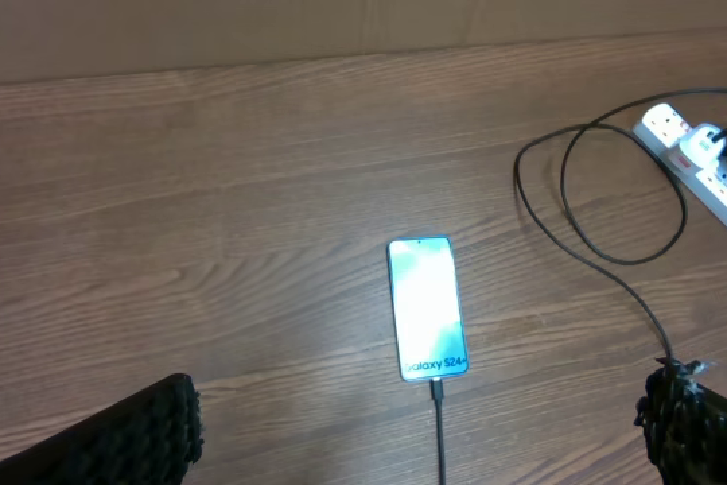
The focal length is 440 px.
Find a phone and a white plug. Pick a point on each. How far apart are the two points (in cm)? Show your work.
Phone: at (427, 311), depth ≈ 49.3 cm
White plug: at (684, 147), depth ≈ 56.7 cm
Gap in the image plane ≈ 39.5 cm
Depth gap = 56.7 − 49.3 = 7.4 cm
Distance = √(gap in the image plane² + depth gap²) = √(39.5² + 7.4²) = 40.2 cm
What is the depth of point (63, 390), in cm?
41.7
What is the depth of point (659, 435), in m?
0.081
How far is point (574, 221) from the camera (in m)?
0.566
